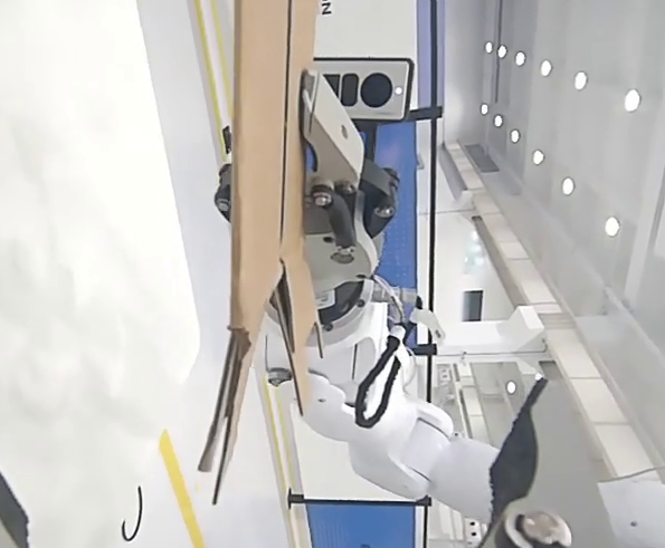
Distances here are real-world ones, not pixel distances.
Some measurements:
The distance separating the point at column 558, row 25 and the point at column 659, row 288 is roughly 325 centimetres.
Along the camera's viewing axis, the point at column 608, row 169 is 596 centimetres out.
The depth of the point at column 558, row 25 exceeds that of the point at column 171, row 1 by 416 centimetres.
distance from the point at column 171, row 1 to the point at column 608, row 169 is roughly 490 centimetres
Measured from the camera, the point at column 10, row 133 is 37 centimetres away.
Of the point at column 561, row 347 and the point at column 659, row 288, the camera is closer to the point at column 659, row 288.
In this image, the depth of the point at column 482, row 359 is roughly 646 centimetres.
The 3D distance between the point at column 482, row 359 and the point at column 10, row 133 comes to 650 centimetres.
